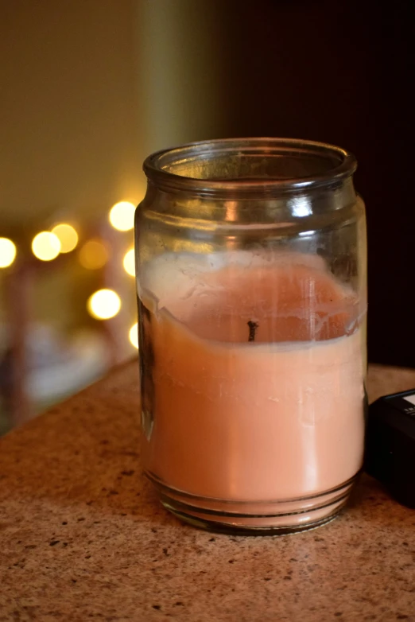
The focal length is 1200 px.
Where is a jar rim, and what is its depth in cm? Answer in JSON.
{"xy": [242, 149], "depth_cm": 48.5}
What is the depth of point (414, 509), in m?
0.467
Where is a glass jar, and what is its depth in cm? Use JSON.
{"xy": [253, 332], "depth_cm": 42.3}
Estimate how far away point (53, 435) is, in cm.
54.7
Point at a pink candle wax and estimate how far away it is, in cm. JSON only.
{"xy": [253, 382], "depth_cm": 42.6}
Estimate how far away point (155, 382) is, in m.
0.451
